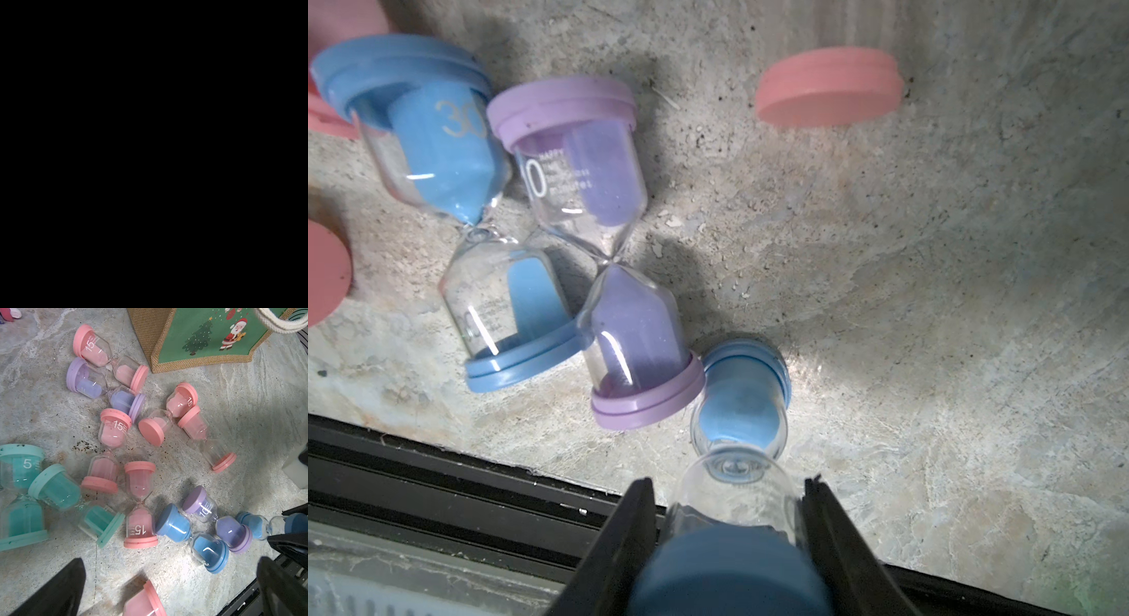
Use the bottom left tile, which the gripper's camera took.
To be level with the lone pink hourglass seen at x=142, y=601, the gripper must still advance 5.2 centimetres.
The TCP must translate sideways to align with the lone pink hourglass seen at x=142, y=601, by 3.2 centimetres to the left.
